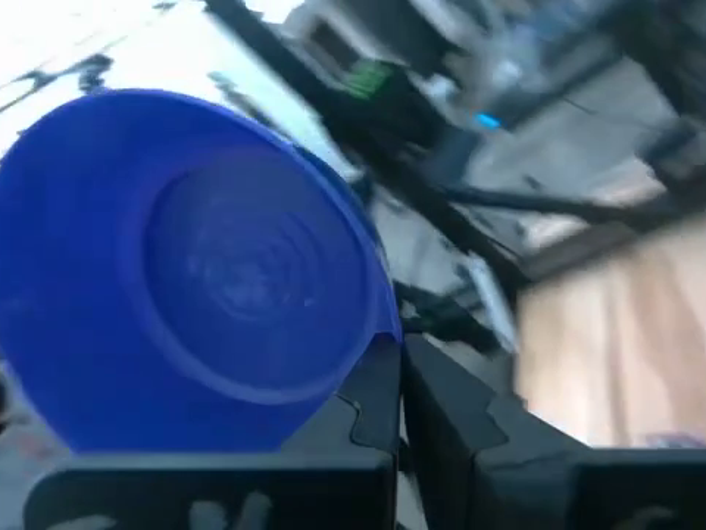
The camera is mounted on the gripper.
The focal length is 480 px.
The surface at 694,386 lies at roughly 46.7 cm from the camera.
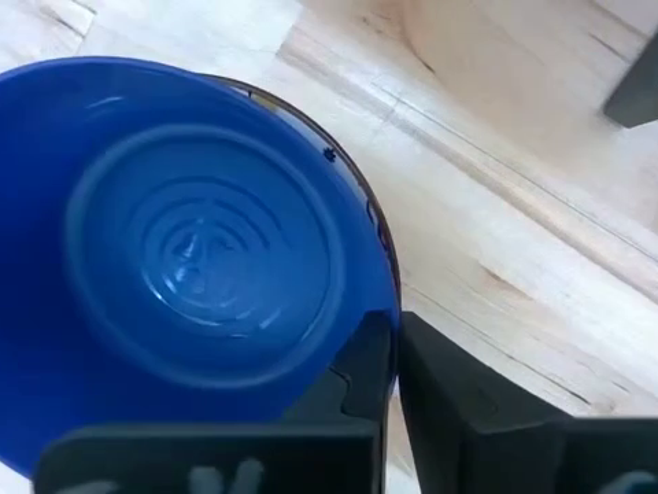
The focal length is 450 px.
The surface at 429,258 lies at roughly 16.1 cm from the camera.
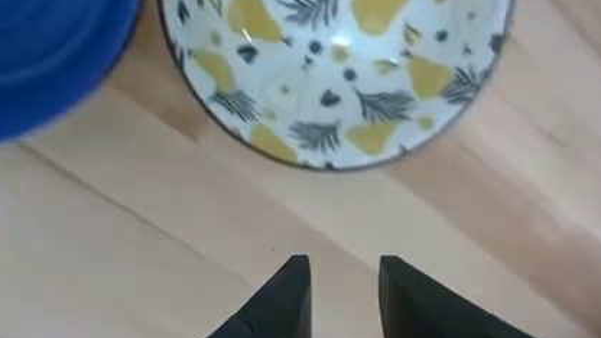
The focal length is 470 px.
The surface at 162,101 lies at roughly 20.7 cm from the camera.
